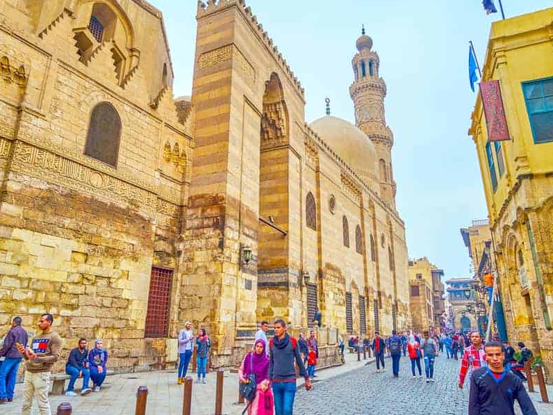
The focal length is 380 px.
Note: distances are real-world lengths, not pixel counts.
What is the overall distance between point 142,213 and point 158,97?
3.75m

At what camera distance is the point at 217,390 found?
5.55m

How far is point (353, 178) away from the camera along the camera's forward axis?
23.8 metres

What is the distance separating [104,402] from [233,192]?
6.92 m

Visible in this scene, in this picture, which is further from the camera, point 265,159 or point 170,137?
point 265,159

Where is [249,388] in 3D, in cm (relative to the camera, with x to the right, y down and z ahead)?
(-31, 207, 437)

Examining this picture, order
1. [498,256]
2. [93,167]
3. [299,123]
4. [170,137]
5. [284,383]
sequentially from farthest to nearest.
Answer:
[299,123]
[498,256]
[170,137]
[93,167]
[284,383]

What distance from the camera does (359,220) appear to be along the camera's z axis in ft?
81.0

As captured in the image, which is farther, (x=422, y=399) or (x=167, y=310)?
(x=167, y=310)

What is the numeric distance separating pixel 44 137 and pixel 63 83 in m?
1.53

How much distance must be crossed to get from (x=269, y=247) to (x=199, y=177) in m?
4.37

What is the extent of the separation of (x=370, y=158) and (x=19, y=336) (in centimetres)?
2969

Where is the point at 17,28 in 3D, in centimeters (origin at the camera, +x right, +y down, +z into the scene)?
(-562, -388, 836)

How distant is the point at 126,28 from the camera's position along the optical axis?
518 inches

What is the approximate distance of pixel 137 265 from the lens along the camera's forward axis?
10194mm

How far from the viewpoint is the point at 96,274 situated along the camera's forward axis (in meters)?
9.17

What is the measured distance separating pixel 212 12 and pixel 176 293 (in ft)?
32.5

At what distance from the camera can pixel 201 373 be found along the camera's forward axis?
29.5 feet

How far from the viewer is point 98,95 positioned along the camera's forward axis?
9.95m

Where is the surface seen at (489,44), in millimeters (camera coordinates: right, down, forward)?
(6277, -4812, 11100)

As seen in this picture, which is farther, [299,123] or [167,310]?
[299,123]

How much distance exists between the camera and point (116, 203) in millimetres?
9907

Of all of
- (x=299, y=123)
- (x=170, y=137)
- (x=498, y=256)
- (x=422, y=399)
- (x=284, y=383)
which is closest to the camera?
(x=284, y=383)
